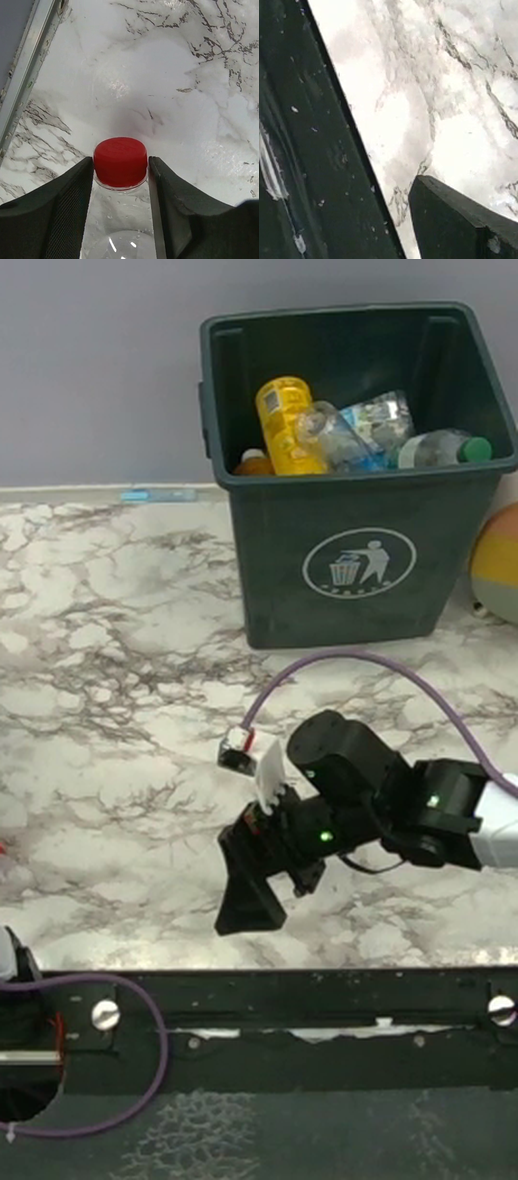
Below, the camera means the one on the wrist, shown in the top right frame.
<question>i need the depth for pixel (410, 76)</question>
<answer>approximately 27 cm</answer>
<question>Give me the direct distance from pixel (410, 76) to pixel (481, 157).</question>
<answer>approximately 6 cm</answer>
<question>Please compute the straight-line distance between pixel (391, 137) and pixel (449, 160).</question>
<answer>approximately 3 cm</answer>
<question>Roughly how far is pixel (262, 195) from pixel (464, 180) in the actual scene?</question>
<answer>approximately 13 cm</answer>
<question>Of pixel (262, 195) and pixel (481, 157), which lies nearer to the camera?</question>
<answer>pixel (481, 157)</answer>
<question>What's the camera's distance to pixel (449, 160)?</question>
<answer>approximately 27 cm</answer>
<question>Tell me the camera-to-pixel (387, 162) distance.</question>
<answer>approximately 28 cm</answer>
